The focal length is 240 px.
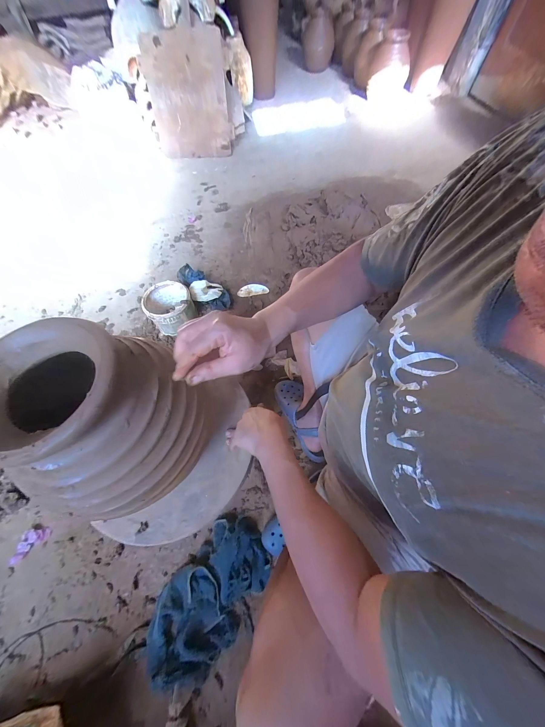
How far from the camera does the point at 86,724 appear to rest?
20.27 inches

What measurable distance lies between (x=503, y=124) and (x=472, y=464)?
2.279 metres

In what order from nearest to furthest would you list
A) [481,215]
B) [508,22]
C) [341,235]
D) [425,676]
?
[425,676] < [481,215] < [341,235] < [508,22]

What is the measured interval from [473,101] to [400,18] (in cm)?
83.7

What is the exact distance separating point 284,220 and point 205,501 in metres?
1.202

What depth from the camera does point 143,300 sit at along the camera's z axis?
90.7 cm

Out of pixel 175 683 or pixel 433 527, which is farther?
pixel 175 683

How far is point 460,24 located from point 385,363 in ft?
8.108

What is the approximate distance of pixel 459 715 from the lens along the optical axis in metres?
0.144

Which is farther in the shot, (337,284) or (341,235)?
(341,235)

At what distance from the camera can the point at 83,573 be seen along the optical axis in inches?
25.74

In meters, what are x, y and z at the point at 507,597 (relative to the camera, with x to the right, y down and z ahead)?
(0.130, 0.130, 0.133)

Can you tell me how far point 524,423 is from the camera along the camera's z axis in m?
0.141

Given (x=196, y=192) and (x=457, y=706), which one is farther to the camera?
(x=196, y=192)

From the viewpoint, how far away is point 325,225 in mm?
1055

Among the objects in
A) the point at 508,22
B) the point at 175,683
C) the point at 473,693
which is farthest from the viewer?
the point at 508,22

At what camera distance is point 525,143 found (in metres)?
0.186

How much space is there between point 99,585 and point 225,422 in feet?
1.919

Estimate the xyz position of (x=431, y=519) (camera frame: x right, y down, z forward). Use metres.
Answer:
(0.121, 0.120, 0.184)

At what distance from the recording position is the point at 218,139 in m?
1.535

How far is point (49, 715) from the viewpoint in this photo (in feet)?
1.632

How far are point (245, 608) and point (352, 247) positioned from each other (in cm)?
85.1

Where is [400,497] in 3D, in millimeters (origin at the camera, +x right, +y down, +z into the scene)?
(115, 121, 217)
